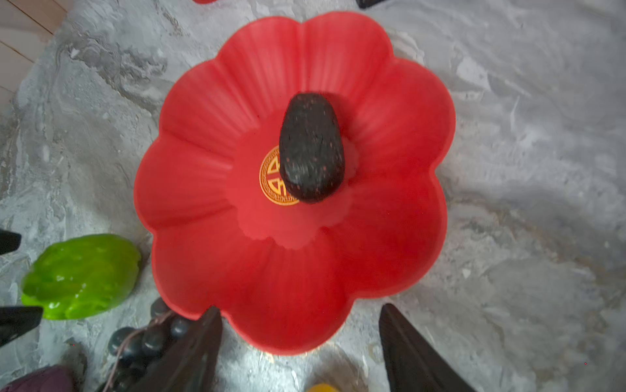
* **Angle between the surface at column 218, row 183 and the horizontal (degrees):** 34°
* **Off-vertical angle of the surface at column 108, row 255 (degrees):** 20°
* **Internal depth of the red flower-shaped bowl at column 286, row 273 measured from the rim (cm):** 4.9 centimetres
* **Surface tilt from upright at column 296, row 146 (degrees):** 81°
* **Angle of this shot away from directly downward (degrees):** 18°
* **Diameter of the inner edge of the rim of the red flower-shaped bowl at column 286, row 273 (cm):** 23.1 centimetres
